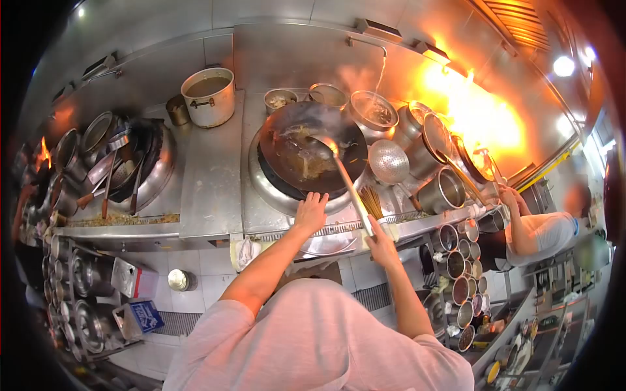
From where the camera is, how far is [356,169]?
2.727 ft

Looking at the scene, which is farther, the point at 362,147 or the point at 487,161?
the point at 487,161

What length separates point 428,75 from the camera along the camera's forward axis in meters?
1.262

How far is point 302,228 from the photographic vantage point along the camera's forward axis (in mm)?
539

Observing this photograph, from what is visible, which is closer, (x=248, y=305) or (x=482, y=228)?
(x=248, y=305)

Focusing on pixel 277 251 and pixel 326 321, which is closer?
pixel 326 321

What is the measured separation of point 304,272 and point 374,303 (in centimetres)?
69.2

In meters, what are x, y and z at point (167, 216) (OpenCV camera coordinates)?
(-0.701, 0.098, 0.753)

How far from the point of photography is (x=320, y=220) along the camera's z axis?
1.903 feet

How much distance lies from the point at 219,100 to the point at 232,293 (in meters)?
0.834

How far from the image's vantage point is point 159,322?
1009mm

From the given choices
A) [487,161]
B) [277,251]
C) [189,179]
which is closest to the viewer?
[277,251]

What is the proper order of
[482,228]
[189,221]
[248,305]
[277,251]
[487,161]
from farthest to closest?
[482,228] > [487,161] > [189,221] > [277,251] > [248,305]

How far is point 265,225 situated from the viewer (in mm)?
838

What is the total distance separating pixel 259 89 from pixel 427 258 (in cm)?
207.7

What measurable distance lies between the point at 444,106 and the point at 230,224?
5.944 ft

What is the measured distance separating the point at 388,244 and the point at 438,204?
0.591 m

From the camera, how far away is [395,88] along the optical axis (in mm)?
1513

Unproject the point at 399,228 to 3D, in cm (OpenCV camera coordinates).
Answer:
(41.7, 16.1, 92.7)

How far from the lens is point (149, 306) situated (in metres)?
1.014

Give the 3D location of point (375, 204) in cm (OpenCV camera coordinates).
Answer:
(26.9, 4.0, 88.5)

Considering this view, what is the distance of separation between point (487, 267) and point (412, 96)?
152.1cm

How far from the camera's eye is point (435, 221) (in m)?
0.987
